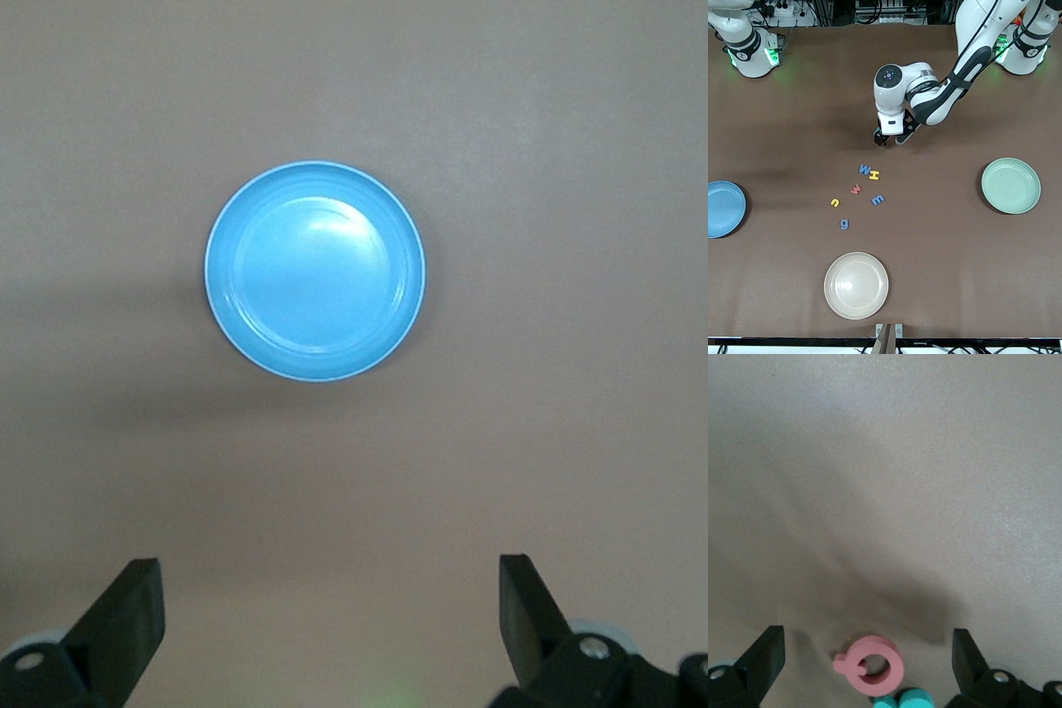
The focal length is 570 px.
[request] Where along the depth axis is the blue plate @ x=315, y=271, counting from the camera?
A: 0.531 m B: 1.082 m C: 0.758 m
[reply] A
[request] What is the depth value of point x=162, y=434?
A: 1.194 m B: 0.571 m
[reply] B
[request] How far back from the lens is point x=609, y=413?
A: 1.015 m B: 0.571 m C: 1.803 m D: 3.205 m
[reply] B
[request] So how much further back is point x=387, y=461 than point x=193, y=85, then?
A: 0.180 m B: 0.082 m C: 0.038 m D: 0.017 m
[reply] B
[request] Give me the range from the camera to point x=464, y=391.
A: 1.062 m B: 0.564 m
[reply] B
